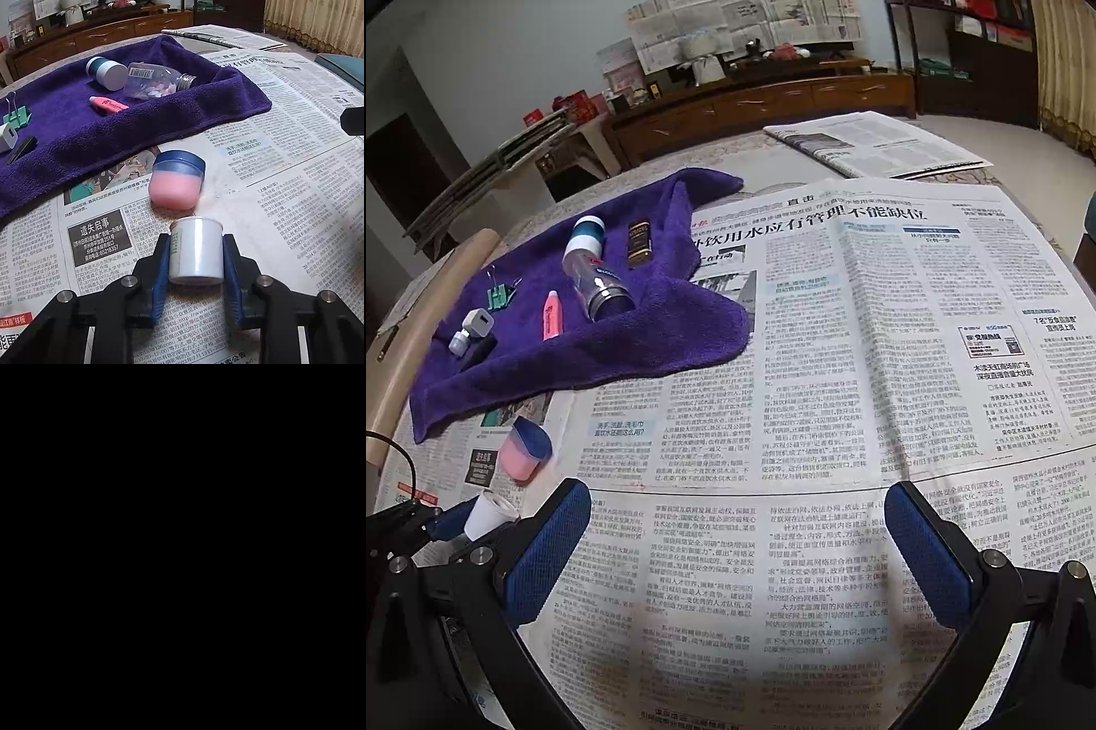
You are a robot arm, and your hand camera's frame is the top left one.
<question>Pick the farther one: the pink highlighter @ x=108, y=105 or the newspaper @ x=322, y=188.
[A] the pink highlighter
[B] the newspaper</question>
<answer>A</answer>
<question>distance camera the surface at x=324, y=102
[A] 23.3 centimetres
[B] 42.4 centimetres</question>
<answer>A</answer>
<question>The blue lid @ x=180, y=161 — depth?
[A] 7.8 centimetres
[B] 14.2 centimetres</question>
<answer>B</answer>
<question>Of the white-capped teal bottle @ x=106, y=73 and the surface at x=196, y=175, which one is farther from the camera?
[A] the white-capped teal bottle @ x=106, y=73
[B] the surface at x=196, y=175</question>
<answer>A</answer>
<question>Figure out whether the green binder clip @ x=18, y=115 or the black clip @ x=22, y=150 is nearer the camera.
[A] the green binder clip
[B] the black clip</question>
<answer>B</answer>
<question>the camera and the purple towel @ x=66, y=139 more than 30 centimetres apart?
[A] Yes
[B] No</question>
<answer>B</answer>
